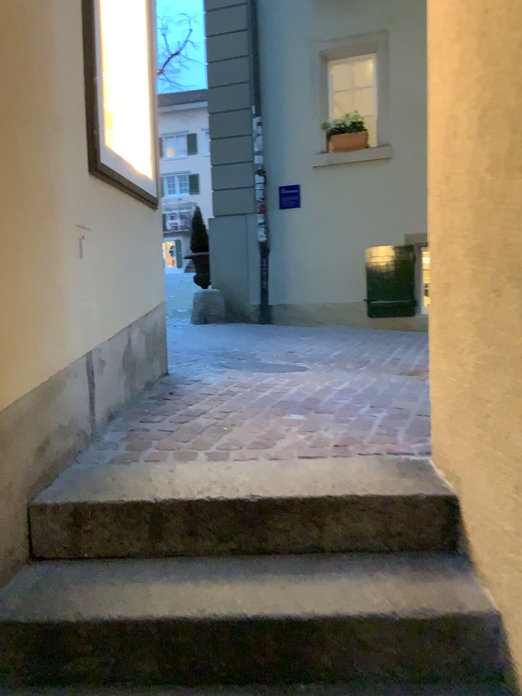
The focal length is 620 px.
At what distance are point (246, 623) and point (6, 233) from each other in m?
1.23

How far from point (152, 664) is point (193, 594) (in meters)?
0.18

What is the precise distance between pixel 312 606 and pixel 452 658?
1.14 feet

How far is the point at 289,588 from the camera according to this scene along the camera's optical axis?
1.59 m

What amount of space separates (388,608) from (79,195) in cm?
178

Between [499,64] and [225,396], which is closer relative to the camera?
[499,64]

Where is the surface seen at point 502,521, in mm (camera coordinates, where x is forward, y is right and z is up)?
(1408, 543, -391)

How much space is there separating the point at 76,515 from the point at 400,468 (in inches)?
39.7

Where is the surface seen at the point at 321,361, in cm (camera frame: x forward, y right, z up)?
(434, 42, -9)

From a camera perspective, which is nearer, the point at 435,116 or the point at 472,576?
the point at 472,576

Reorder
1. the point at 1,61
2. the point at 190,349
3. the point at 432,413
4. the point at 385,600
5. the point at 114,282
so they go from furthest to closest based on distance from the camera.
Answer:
the point at 190,349
the point at 114,282
the point at 432,413
the point at 1,61
the point at 385,600

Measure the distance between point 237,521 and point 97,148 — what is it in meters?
1.62

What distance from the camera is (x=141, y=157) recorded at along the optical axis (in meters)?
3.40

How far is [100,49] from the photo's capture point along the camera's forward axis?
8.46 ft

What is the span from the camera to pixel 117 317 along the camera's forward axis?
2.85 m

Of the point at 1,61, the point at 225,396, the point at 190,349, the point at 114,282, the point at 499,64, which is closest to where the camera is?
the point at 499,64

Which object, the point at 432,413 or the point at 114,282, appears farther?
the point at 114,282

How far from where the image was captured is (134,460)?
2.17 meters

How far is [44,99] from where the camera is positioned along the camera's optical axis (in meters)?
2.00

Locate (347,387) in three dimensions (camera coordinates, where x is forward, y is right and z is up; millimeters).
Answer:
(3290, 460, -210)

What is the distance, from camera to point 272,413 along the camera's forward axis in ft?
8.96

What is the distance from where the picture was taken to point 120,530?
1.84 m

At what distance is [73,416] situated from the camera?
2.24m
